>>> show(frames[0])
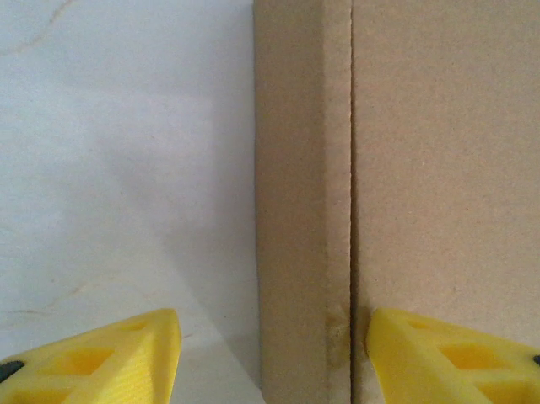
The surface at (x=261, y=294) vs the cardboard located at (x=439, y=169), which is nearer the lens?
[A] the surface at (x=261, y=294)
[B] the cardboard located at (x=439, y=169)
[B] the cardboard located at (x=439, y=169)
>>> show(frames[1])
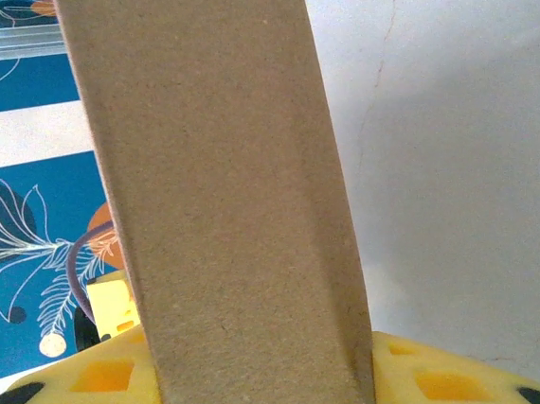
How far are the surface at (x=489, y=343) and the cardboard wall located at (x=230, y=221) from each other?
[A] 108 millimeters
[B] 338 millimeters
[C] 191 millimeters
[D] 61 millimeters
[C] 191 millimeters
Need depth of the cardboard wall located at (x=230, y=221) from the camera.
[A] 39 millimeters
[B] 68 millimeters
[B] 68 millimeters
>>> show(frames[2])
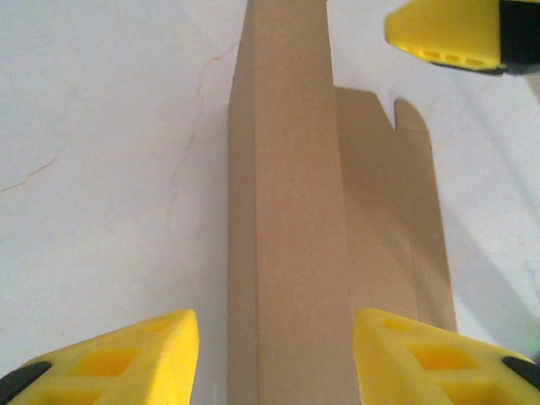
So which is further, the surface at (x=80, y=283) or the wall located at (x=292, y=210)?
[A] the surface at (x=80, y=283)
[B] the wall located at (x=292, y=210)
[A] the surface at (x=80, y=283)
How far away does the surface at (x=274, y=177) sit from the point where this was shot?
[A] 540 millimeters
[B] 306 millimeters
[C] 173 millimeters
[C] 173 millimeters
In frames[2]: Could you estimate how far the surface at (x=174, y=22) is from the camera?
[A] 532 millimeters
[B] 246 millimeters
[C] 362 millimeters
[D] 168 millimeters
[C] 362 millimeters
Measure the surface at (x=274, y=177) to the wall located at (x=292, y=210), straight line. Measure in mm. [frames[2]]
19 millimeters
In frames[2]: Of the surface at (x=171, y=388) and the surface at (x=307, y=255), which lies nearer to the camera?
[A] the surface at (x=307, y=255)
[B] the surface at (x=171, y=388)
[B] the surface at (x=171, y=388)
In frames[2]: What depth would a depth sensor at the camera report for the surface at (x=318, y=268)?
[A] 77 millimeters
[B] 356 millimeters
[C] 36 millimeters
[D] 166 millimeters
[D] 166 millimeters
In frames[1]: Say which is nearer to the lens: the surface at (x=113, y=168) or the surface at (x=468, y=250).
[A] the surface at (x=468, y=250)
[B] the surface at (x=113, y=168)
[B] the surface at (x=113, y=168)
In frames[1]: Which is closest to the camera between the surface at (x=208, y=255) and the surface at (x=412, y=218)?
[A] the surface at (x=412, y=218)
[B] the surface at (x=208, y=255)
[B] the surface at (x=208, y=255)
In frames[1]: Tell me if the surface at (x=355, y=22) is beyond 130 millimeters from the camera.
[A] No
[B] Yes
[B] Yes
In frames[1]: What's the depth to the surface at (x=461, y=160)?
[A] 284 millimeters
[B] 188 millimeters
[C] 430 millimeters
[B] 188 millimeters
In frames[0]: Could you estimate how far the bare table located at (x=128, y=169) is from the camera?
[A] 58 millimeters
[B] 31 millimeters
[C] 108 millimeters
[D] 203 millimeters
[C] 108 millimeters
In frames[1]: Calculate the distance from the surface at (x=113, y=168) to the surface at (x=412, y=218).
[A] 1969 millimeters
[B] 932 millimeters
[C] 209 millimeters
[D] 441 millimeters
[C] 209 millimeters
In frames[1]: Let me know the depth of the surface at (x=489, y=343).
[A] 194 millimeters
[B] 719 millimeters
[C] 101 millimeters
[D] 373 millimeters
[A] 194 millimeters
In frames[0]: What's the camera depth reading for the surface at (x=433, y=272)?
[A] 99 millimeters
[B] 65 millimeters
[A] 99 millimeters
